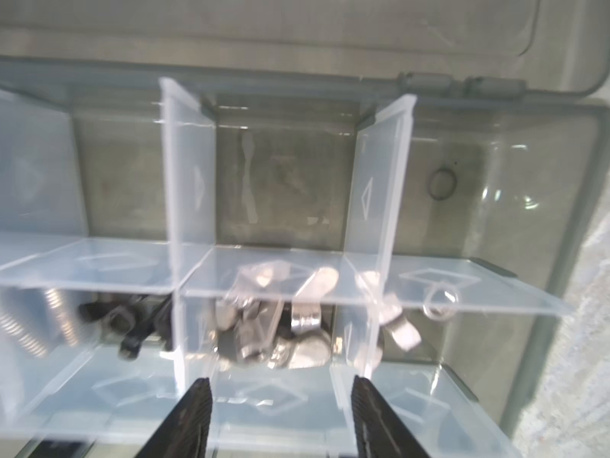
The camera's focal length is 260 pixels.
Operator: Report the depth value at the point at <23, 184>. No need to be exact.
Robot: 11 cm or so.
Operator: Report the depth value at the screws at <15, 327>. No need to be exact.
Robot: 11 cm or so.
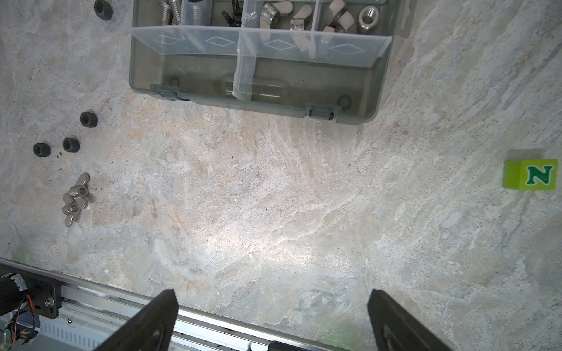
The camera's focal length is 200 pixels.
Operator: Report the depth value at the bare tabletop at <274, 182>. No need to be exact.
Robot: 27 cm or so.
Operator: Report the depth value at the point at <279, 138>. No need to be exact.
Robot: 27 cm or so.
